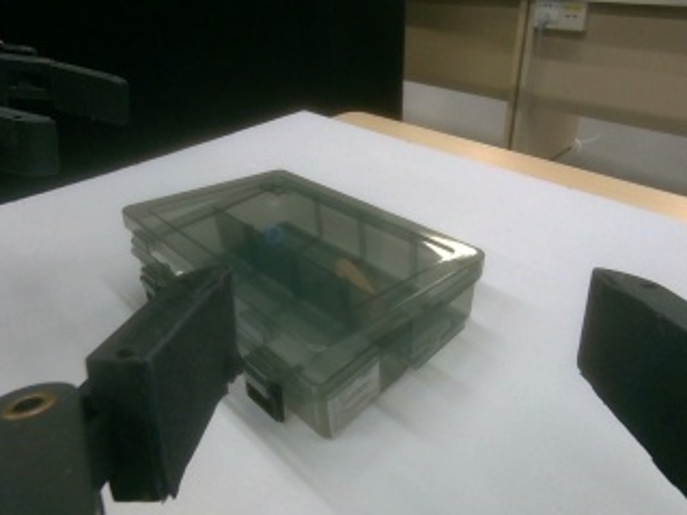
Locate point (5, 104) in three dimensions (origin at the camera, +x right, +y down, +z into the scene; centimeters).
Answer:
(-17.8, -8.1, 25.5)

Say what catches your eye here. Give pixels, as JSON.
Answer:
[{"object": "box", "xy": [309, 246]}]

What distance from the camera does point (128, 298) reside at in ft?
1.11

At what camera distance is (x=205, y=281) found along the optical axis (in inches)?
3.38

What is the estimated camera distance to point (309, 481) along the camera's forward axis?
213 millimetres

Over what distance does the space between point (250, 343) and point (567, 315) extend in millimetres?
197

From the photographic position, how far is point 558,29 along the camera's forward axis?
1493mm

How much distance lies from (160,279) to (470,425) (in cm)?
20.5

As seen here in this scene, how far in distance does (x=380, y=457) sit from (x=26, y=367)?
0.22 meters

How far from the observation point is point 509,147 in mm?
1784

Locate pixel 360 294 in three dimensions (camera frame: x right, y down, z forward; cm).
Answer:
(1.0, 2.0, 26.2)

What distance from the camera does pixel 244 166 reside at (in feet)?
1.70

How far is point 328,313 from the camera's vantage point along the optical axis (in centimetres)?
29.9

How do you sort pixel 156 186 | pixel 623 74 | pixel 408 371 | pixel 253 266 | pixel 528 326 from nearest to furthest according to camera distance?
1. pixel 408 371
2. pixel 528 326
3. pixel 253 266
4. pixel 156 186
5. pixel 623 74

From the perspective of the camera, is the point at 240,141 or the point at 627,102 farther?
the point at 627,102

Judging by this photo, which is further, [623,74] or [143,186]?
[623,74]

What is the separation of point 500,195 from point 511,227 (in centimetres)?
5.8

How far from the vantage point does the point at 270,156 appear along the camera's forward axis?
0.54 meters
